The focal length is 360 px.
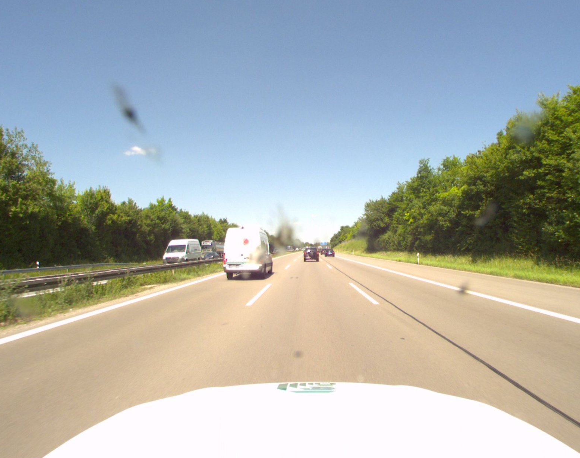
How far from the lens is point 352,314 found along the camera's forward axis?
815cm

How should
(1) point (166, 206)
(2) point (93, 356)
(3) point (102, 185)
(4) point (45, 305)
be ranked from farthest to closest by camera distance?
1. (1) point (166, 206)
2. (3) point (102, 185)
3. (4) point (45, 305)
4. (2) point (93, 356)

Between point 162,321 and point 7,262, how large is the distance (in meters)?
38.6

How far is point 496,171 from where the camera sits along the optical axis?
23.8 m

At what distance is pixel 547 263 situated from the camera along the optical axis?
19.4 metres

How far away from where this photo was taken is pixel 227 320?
773cm

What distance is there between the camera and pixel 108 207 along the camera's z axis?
53361mm

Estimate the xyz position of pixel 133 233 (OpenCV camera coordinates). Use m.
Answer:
(-26.27, 0.86, 61.85)

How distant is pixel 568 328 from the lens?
630cm

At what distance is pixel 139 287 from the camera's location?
1450 cm

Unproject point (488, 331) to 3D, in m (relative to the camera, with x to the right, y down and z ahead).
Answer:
(3.51, 1.79, 6.17)

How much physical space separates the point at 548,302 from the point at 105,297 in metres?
13.0

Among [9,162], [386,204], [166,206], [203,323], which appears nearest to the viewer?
[203,323]

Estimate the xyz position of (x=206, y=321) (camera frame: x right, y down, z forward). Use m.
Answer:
(-1.78, 1.96, 7.69)

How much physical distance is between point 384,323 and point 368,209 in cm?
7388

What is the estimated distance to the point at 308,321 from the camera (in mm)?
7396

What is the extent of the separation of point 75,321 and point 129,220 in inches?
2158

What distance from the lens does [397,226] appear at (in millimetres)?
55799

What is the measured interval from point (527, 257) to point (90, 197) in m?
51.3

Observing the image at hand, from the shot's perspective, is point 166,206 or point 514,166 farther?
point 166,206

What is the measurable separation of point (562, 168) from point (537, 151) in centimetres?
162

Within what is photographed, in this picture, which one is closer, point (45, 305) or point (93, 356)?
point (93, 356)

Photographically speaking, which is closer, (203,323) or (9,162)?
(203,323)
